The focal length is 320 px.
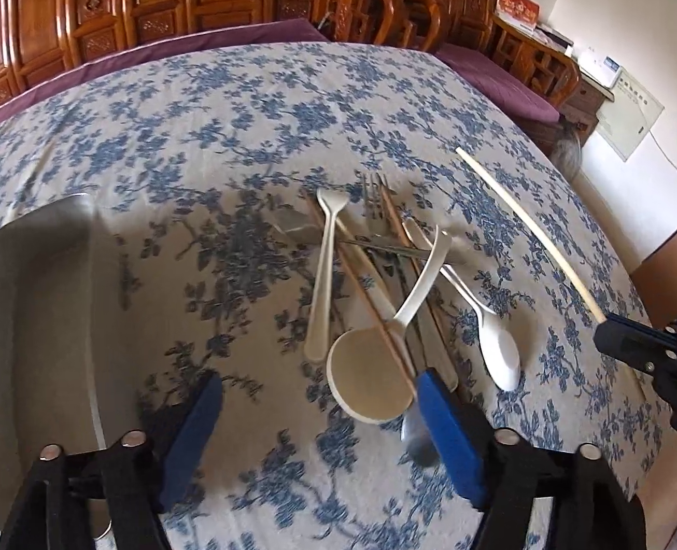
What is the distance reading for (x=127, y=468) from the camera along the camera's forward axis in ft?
0.18

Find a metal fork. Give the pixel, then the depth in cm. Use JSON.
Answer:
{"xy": [374, 203], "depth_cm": 26.3}

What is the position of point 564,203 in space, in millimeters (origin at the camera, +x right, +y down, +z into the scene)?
(304, -99, 341)

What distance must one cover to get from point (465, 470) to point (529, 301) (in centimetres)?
21.2

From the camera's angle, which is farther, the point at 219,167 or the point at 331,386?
the point at 219,167

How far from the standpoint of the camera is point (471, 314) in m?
0.22

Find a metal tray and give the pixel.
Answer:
(37,333)

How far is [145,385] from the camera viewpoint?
0.16 meters

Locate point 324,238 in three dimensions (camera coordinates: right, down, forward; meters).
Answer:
(-0.010, -0.027, 0.234)

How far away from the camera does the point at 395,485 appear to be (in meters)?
0.15

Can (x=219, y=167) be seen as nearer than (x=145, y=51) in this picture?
Yes

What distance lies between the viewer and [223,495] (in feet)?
0.44

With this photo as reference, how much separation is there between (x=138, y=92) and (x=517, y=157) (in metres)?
0.53

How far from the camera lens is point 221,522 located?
0.413 feet

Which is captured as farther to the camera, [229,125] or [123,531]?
[229,125]

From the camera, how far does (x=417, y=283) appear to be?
0.20 metres

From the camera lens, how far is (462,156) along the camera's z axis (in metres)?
0.33

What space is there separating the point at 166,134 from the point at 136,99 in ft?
0.42

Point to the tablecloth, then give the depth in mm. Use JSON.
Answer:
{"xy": [244, 110], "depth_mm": 315}

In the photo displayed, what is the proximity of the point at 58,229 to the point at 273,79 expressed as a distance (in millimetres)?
327
